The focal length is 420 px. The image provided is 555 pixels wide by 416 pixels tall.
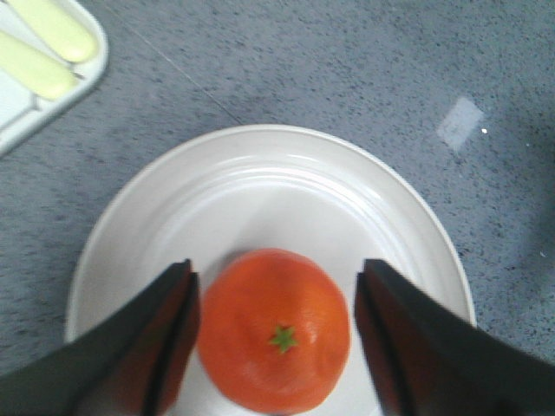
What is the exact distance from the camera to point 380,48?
0.301 m

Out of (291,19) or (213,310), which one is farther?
(291,19)

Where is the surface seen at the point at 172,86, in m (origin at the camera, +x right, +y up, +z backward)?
(-0.064, 0.061, -0.255)

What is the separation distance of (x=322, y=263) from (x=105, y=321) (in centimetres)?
16.6

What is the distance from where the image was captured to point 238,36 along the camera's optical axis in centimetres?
27.7

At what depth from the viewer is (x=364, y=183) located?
0.805ft

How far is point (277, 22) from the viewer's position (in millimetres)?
288

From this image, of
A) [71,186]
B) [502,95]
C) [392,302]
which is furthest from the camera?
[502,95]

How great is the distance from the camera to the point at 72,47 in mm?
238

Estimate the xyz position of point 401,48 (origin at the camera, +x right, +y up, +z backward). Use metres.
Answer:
(0.088, 0.100, -0.305)

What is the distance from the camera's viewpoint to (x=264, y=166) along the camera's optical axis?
0.780 feet

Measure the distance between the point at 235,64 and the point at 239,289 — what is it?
0.153 meters

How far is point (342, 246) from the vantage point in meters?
0.245

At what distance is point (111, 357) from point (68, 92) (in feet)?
0.623

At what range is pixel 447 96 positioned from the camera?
11.81 inches

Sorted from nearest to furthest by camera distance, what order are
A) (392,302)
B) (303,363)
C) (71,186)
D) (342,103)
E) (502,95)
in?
(392,302) → (303,363) → (71,186) → (342,103) → (502,95)

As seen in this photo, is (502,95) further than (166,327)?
Yes

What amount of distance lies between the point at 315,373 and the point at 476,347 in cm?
10.8

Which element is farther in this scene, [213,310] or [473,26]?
[473,26]

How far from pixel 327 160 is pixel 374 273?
0.461 ft

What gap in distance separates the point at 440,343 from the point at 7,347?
0.649 feet

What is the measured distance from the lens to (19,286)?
20.4cm

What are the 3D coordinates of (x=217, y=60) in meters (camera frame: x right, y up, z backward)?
(-0.038, 0.081, -0.268)
